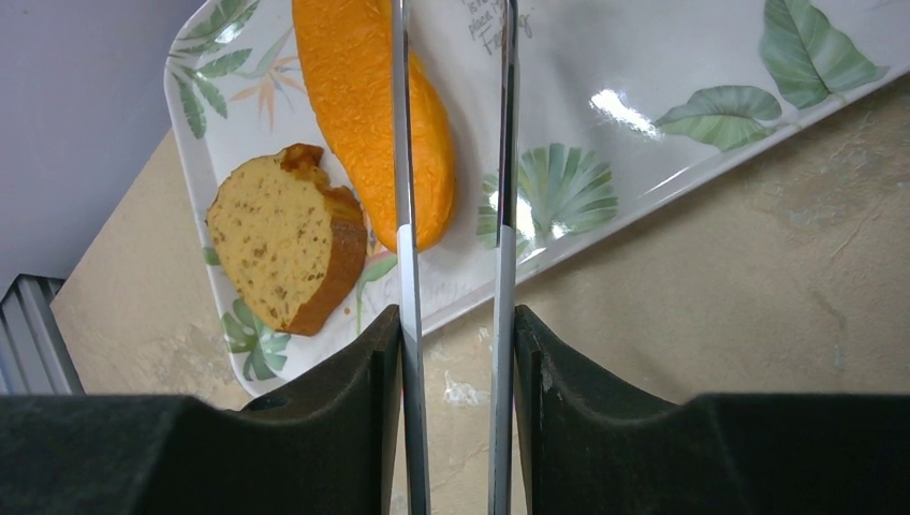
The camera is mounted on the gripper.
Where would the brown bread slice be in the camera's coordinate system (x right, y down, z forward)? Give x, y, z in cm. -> [-10.4, -2.5, 26.6]
